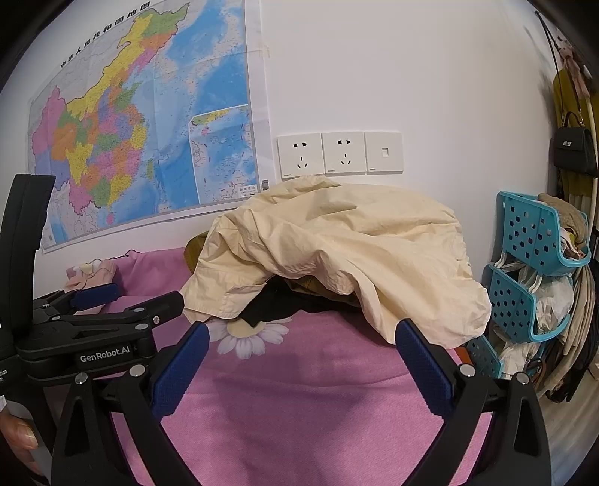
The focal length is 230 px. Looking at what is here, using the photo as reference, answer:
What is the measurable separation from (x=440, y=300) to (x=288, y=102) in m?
0.414

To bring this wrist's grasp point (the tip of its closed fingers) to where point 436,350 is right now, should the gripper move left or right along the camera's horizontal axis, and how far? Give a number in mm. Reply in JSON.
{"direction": "right", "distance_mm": 55}

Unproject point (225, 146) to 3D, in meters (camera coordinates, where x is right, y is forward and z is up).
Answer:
(-0.144, 0.392, 0.211)

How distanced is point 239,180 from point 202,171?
8.1 centimetres

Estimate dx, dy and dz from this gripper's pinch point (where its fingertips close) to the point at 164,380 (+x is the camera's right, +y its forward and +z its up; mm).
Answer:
(-51, -65, -9)

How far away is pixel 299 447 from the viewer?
15.0cm

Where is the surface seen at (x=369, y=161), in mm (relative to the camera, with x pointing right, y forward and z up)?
(140, 423, 190)

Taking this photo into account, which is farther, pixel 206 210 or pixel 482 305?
pixel 206 210

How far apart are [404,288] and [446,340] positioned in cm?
9.0

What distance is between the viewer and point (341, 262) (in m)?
0.234

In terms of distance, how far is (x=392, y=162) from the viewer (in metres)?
0.425

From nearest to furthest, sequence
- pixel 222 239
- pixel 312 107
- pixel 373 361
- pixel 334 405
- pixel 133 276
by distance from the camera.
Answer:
pixel 334 405
pixel 373 361
pixel 222 239
pixel 312 107
pixel 133 276

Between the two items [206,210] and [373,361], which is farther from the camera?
[206,210]

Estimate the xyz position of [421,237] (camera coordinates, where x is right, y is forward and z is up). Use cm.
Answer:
(17.2, 29.4, 2.5)

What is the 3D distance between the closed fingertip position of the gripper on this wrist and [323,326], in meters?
0.177

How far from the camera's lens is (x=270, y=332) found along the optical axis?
0.957 ft

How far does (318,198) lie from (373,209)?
87 mm

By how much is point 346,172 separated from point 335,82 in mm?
191

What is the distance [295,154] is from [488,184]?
53.0cm

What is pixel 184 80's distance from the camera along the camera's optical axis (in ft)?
1.044

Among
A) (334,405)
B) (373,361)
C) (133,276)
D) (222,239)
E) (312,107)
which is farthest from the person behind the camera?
(133,276)

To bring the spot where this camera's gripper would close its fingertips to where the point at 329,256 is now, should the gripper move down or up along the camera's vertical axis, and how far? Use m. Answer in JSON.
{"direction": "up", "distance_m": 0.035}

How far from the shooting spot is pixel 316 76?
344 millimetres

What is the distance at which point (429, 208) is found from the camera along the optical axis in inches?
12.50

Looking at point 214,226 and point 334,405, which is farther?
point 214,226

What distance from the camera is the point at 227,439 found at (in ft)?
0.515

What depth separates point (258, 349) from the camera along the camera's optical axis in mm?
267
